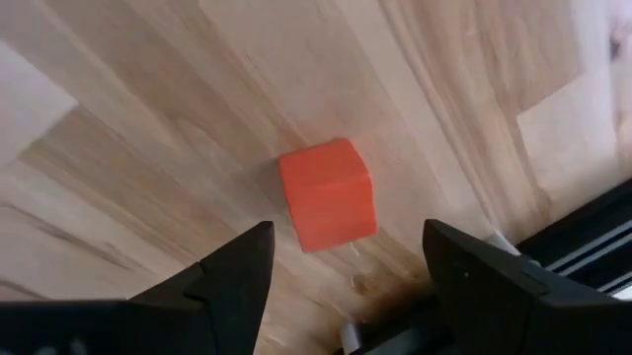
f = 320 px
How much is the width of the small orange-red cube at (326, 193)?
About 3.1 centimeters.
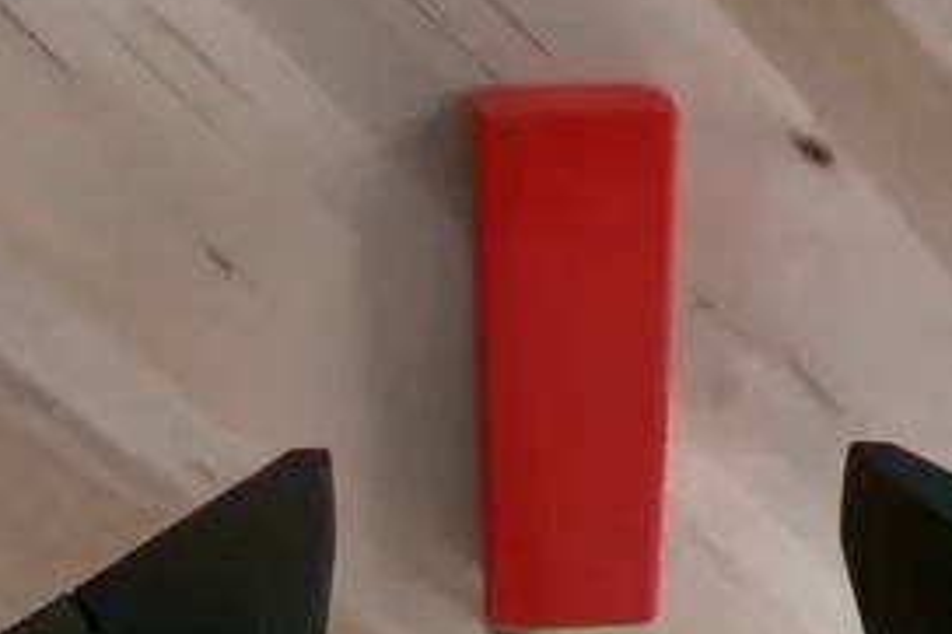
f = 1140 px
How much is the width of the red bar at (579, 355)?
About 2.5 centimeters.
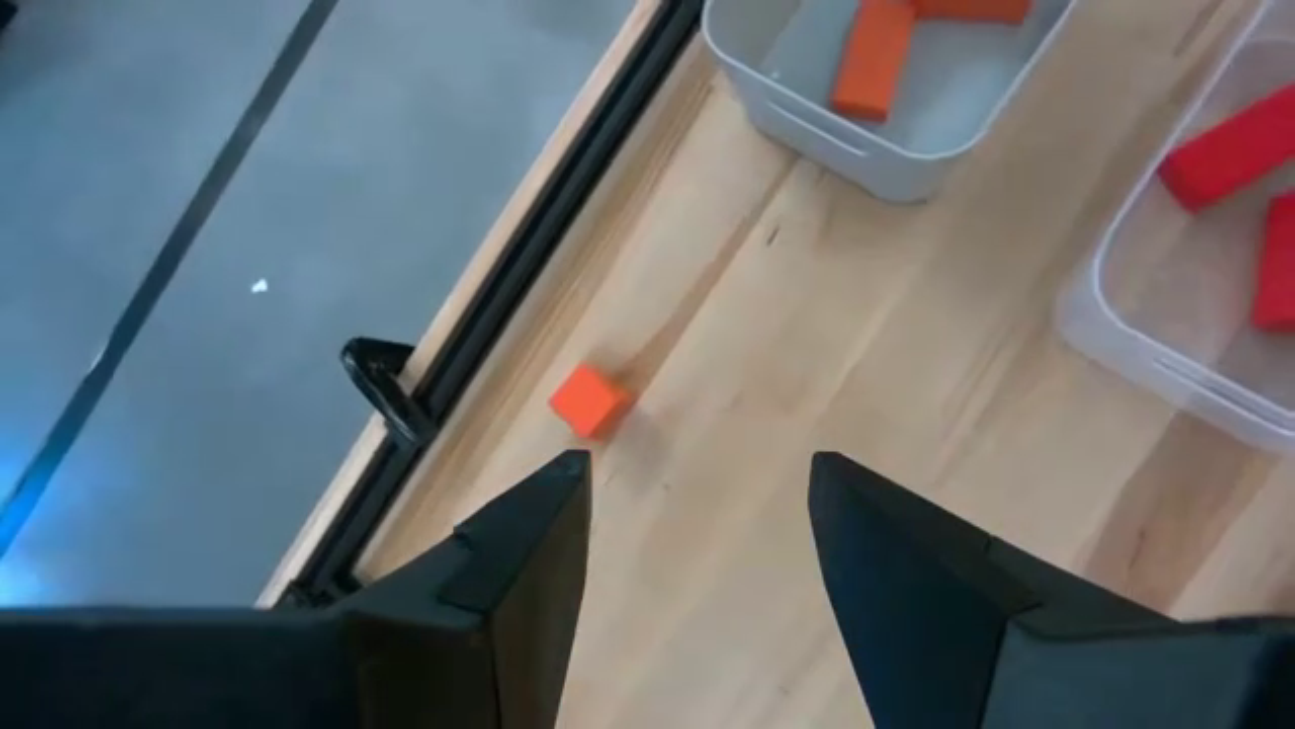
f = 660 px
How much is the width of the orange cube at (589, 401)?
About 3.7 centimeters.
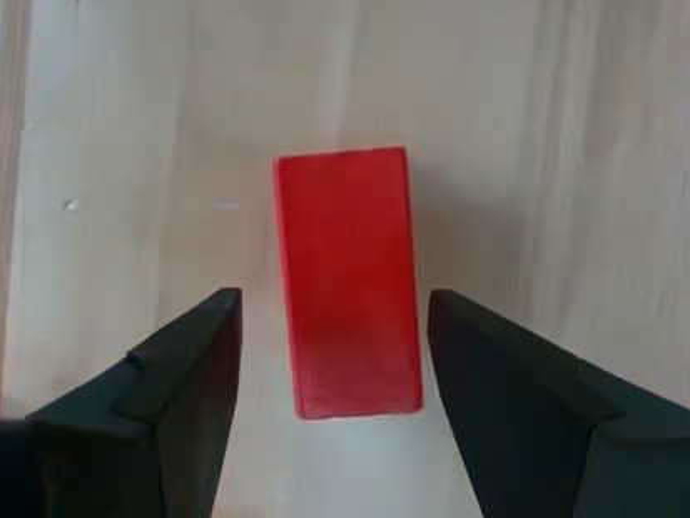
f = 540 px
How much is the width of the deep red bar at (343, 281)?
About 2.9 centimeters.
